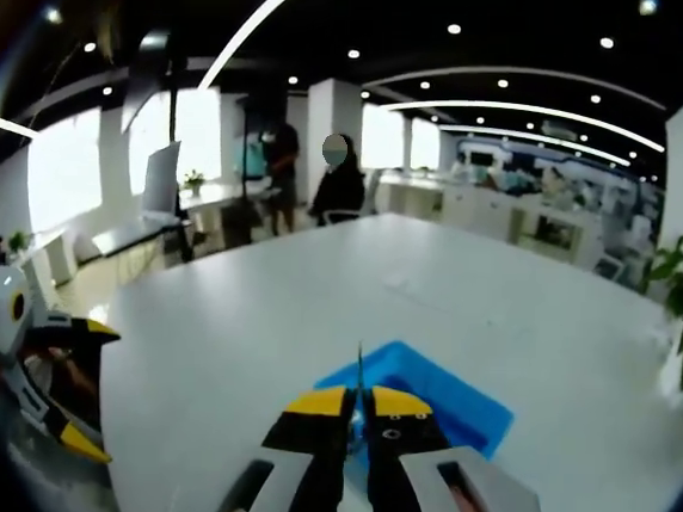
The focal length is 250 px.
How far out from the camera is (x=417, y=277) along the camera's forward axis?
0.550 metres

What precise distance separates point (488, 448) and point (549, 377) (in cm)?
20.4

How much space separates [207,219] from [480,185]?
15.592 feet

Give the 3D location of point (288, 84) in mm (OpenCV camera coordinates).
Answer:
(-932, -2881, 3482)

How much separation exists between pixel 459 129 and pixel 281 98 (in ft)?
14.984

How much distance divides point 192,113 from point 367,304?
444.2 centimetres

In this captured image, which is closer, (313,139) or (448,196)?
(448,196)

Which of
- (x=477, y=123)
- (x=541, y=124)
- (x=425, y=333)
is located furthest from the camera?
(x=477, y=123)

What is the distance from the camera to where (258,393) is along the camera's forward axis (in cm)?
26.6

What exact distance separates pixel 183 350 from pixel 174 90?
0.864 meters

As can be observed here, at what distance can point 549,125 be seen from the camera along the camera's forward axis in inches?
118.08

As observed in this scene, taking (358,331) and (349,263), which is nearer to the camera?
(358,331)

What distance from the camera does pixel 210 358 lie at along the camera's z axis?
12.28 inches

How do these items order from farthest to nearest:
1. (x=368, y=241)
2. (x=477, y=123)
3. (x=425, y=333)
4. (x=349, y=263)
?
1. (x=477, y=123)
2. (x=368, y=241)
3. (x=349, y=263)
4. (x=425, y=333)

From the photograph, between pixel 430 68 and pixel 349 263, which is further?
pixel 430 68

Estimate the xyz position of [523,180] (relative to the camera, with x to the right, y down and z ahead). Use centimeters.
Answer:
(337.4, -144.7, 370.1)

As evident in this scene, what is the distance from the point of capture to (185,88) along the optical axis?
2.897 metres

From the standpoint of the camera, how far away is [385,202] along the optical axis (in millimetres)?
3301

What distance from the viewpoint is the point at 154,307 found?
421 mm

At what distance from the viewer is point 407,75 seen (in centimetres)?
302.0

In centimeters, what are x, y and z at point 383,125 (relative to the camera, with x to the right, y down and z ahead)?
(83.5, -268.3, 467.6)

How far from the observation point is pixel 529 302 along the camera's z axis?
1.410ft

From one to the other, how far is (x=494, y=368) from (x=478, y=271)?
345mm
